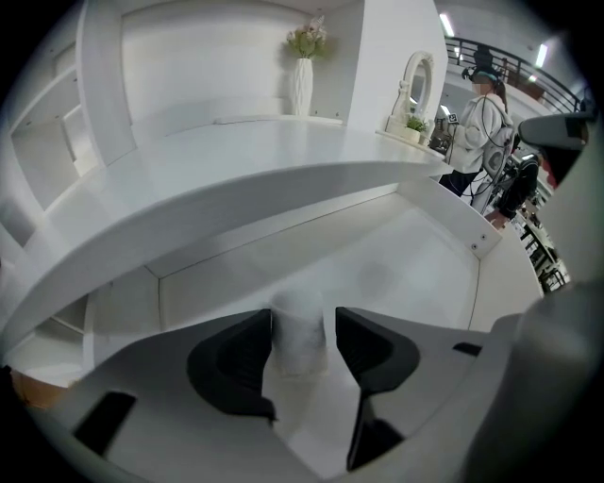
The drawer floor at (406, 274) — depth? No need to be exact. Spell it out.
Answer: seventeen centimetres
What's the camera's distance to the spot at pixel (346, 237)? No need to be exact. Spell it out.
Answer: twenty-one centimetres
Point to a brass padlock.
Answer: not in the image
